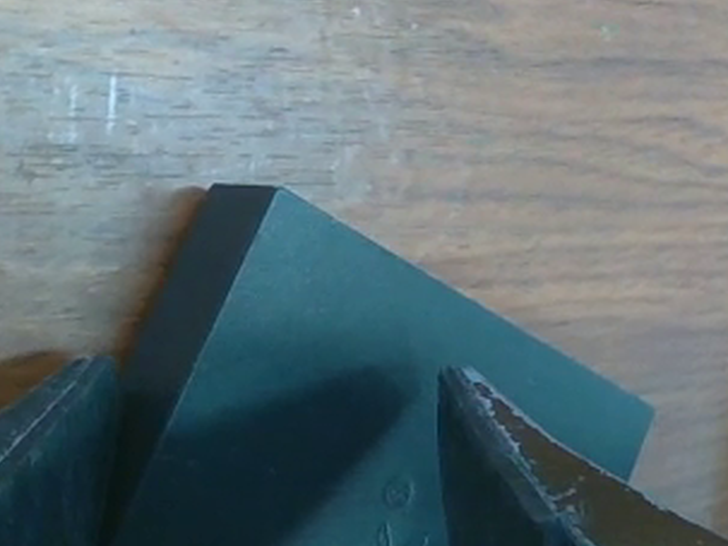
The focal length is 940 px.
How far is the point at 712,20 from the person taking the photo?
0.760ft

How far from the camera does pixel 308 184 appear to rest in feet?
0.581

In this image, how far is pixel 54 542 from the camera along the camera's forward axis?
4.38 inches

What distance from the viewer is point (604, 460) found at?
18.7 centimetres

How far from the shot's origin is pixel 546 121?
0.677 ft

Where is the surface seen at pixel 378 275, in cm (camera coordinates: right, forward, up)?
(0.2, 15.6, 0.0)

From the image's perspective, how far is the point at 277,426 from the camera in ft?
0.487

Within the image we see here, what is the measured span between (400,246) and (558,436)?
48mm

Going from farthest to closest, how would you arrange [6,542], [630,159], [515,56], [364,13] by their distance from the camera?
[630,159], [515,56], [364,13], [6,542]

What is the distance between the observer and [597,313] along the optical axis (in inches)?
8.62

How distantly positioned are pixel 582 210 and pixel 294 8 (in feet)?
0.271

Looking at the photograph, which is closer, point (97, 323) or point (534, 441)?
point (534, 441)

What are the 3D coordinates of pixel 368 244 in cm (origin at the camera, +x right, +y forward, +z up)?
(0.1, 15.5, 0.5)

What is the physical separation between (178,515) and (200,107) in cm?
7.0

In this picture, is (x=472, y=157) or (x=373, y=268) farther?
(x=472, y=157)

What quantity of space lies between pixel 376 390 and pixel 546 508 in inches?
2.71

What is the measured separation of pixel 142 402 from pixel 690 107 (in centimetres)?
15.4

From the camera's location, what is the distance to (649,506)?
9.2 centimetres

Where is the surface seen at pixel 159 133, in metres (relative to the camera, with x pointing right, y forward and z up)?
(-0.036, 0.161, 0.024)

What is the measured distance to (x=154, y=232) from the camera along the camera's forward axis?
0.162 meters

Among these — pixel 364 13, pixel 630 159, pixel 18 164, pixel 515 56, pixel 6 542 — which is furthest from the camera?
pixel 630 159

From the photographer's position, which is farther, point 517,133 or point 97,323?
point 517,133
